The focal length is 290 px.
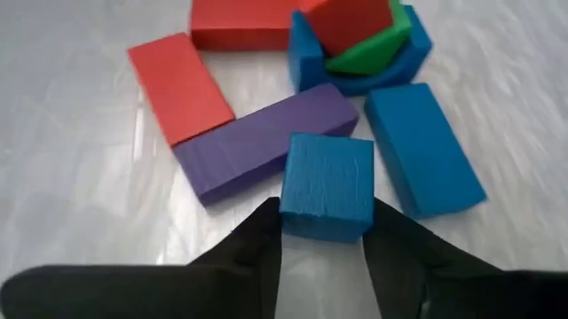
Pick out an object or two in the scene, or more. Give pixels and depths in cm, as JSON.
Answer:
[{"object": "long purple block", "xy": [265, 141], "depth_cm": 11.5}, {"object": "flat red slab", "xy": [178, 86], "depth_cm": 12.5}, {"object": "longer blue block", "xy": [422, 147], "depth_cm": 11.9}, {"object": "red block", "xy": [349, 20], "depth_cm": 11.0}, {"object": "small blue cube", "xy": [327, 185], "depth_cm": 8.8}, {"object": "green wedge", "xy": [373, 51], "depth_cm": 11.9}]

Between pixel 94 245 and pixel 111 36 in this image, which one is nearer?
pixel 94 245

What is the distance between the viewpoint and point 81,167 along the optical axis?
123mm

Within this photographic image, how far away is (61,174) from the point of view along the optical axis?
122 millimetres

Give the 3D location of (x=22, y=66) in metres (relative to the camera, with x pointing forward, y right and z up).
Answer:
(0.146, -0.136, 0.049)

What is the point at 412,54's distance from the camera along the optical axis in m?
0.123

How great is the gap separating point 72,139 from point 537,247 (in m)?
0.206

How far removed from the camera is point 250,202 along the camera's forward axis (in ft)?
0.395

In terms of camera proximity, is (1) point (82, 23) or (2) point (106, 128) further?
(1) point (82, 23)

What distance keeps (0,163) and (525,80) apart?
0.868 feet

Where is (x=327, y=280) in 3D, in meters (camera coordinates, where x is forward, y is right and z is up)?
(0.108, 0.016, -0.045)

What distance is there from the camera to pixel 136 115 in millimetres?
137

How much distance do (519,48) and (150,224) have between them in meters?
0.225

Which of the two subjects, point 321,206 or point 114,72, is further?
point 114,72

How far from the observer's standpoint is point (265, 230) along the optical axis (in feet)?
0.256

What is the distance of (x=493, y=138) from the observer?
0.141m

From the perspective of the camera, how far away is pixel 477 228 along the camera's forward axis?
12.0 cm
